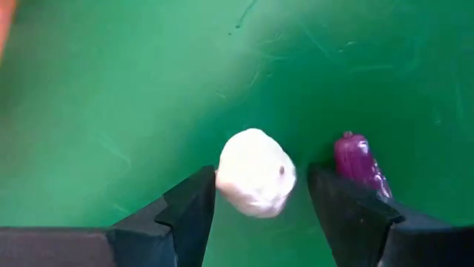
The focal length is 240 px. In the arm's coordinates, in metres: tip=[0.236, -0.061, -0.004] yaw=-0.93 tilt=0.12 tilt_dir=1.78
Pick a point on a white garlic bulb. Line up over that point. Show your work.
White garlic bulb: pixel (255, 172)
Going straight down, the gripper lands at: (261, 177)
Gap right in the image ≈ -0.002 m
Gap up in the image ≈ 0.008 m
Image right, in the arm's axes = (cos(yaw), sin(yaw)) = (cos(-0.93), sin(-0.93)) = (0.598, -0.802)
Image up, in the arm's axes = (-sin(yaw), cos(yaw)) = (0.802, 0.598)
Move = gap right × image right + gap up × image up = -0.002 × (0.598, -0.802) + 0.008 × (0.802, 0.598) = (0.005, 0.006) m
Goal = tip + move = (0.236, -0.061) + (0.005, 0.006) = (0.241, -0.055) m
Distance to move = √(0.005² + 0.006²) = 0.008 m
Lined up to begin with (within 0.02 m)? 0.008 < 0.02, so yes
